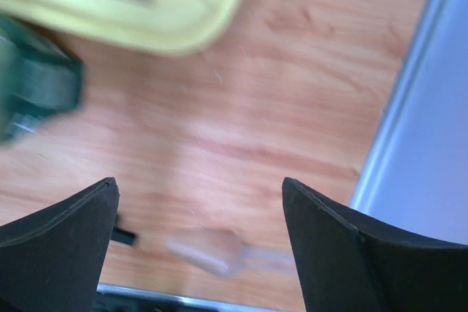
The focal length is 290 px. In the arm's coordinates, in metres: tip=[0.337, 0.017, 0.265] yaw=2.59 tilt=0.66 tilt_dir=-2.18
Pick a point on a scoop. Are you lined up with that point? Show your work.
Scoop: at (213, 249)
Spot straight below the gripper: (189, 123)
Offset right in the picture ≈ 0.032 m
Offset up in the picture ≈ -0.184 m
Picture right, in the arm's axes = (cos(yaw), sin(yaw)) = (cos(2.59), sin(2.59)) = (-0.852, 0.524)
Picture up, in the arm's axes = (-sin(yaw), cos(yaw)) = (-0.524, -0.852)
Move = offset right × picture right + offset up × picture up = 0.032 × (-0.852, 0.524) + (-0.184) × (-0.524, -0.852) = (0.069, 0.174) m
Goal = tip + move = (0.337, 0.017) + (0.069, 0.174) = (0.406, 0.191) m
Length of the move = √(0.069² + 0.174²) = 0.187 m
Lined up (within 0.02 m)? 0.187 ≥ 0.02, so no
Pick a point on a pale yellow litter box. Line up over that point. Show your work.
Pale yellow litter box: at (163, 21)
Spot straight below the gripper: (189, 123)
Offset right in the picture ≈ -0.021 m
Offset up in the picture ≈ 0.107 m
Picture right, in the arm's axes = (cos(yaw), sin(yaw)) = (cos(2.59), sin(2.59)) = (-0.852, 0.524)
Picture up, in the arm's axes = (-sin(yaw), cos(yaw)) = (-0.524, -0.852)
Move = offset right × picture right + offset up × picture up = -0.021 × (-0.852, 0.524) + 0.107 × (-0.524, -0.852) = (-0.038, -0.102) m
Goal = tip + move = (0.337, 0.017) + (-0.038, -0.102) = (0.299, -0.085) m
Length of the move = √((-0.038)² + (-0.102)²) = 0.109 m
Already lined up (within 0.02 m)? 0.109 ≥ 0.02, so no
